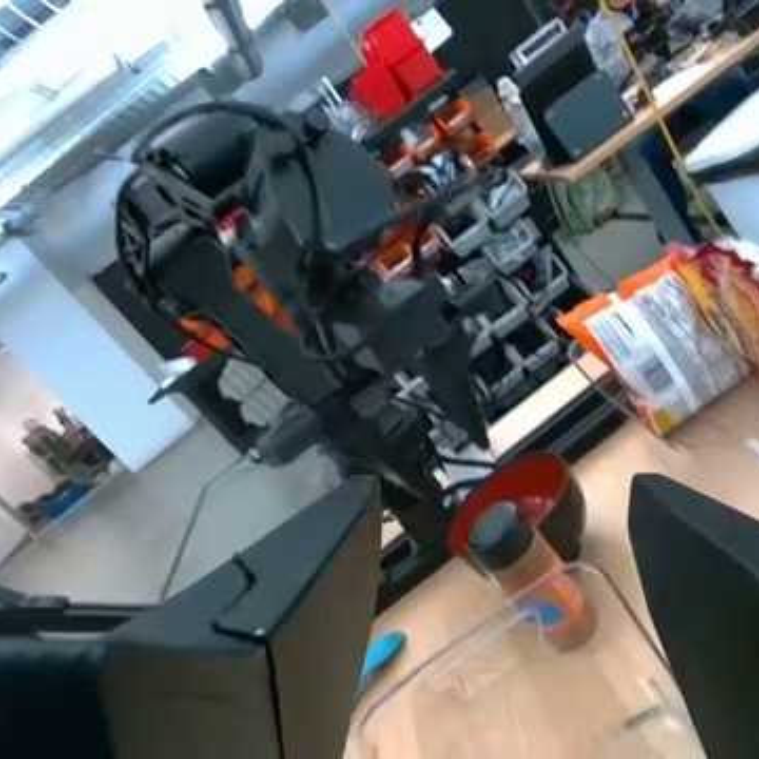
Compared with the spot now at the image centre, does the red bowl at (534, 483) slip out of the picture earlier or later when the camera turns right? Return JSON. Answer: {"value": "later"}
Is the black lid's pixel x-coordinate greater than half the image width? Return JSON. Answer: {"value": "yes"}
